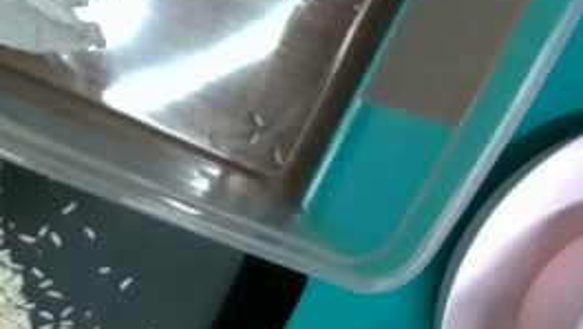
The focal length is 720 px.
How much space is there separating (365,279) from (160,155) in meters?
0.105

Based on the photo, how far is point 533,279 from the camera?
1.164ft

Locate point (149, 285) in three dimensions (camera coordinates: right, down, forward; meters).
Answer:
(-0.061, 0.052, 0.301)

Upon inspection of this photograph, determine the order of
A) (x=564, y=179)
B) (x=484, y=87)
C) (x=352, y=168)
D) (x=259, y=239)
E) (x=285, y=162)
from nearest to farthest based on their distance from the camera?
(x=259, y=239)
(x=484, y=87)
(x=352, y=168)
(x=285, y=162)
(x=564, y=179)

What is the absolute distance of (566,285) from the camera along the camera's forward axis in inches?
13.31

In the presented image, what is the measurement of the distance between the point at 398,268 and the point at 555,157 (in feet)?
0.449

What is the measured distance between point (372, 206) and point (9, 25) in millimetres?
137

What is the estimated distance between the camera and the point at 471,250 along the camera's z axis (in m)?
0.336

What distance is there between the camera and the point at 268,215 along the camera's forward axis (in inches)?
10.24

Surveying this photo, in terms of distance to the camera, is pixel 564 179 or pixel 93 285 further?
pixel 564 179

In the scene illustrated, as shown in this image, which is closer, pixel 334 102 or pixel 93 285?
pixel 93 285

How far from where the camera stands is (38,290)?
28.3 centimetres

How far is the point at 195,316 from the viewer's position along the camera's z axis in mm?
312

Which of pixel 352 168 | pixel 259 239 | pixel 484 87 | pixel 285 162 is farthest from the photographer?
pixel 285 162

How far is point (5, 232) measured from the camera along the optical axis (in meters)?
0.273

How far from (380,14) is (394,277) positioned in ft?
0.420

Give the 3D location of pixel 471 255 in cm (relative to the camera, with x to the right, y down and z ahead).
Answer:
(7.8, 4.1, 34.1)

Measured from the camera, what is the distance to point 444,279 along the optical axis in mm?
339

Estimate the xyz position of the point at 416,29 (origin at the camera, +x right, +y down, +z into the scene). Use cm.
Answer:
(4.5, -5.0, 29.0)

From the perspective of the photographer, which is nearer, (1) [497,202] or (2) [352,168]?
(2) [352,168]

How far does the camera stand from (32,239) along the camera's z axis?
0.278 meters

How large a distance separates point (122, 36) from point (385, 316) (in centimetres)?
17.8

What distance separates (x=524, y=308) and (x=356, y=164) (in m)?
0.124
